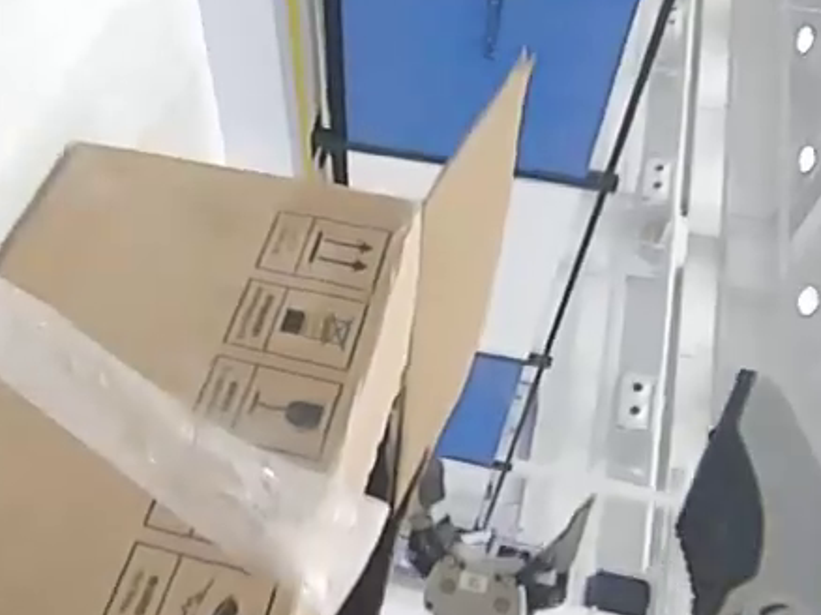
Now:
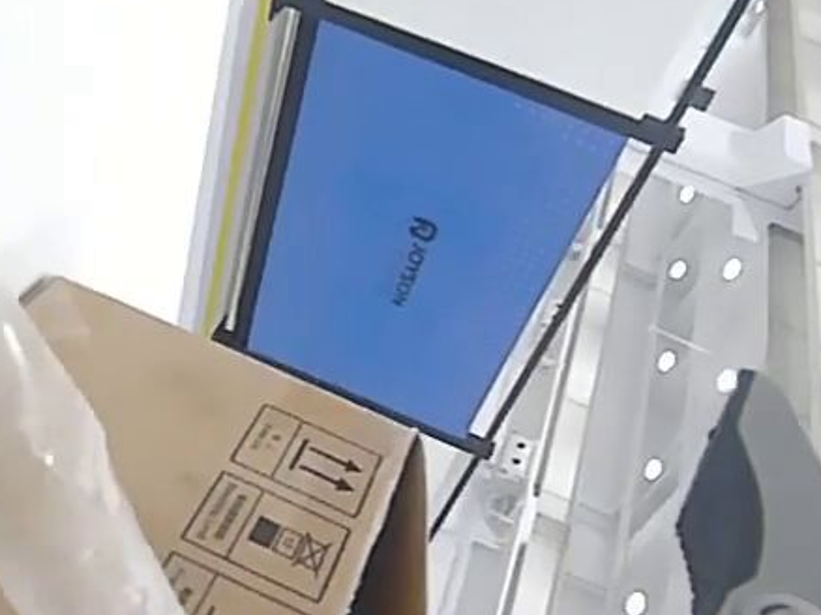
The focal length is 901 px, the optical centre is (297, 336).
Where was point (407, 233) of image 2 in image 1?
out of view
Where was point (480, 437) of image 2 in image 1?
[602, 172]
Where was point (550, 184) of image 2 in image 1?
out of view
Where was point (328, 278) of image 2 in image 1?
[413, 46]
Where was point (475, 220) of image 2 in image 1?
out of view
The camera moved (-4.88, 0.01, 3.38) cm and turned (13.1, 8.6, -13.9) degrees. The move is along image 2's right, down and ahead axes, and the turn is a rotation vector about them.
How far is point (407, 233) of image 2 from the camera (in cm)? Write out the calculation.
Match in image 1: out of view, so can't triangulate
Depth ≈ 289.6 cm
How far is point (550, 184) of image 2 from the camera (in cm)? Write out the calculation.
Match in image 1: out of view, so can't triangulate
Depth ≈ 260.9 cm
